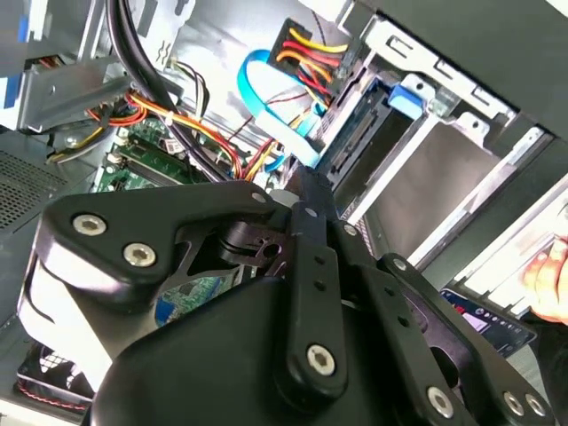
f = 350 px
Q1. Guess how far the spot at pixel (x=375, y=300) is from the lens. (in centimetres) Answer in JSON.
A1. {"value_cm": 9}

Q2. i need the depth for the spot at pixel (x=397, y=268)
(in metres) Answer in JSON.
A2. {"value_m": 0.12}

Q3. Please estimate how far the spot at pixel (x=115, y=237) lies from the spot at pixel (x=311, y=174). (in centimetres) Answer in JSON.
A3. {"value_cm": 10}

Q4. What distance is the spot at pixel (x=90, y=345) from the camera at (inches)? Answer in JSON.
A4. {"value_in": 3}

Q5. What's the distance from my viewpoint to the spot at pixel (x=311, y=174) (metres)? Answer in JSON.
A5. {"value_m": 0.16}

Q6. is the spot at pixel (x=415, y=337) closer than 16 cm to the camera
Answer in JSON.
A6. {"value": true}

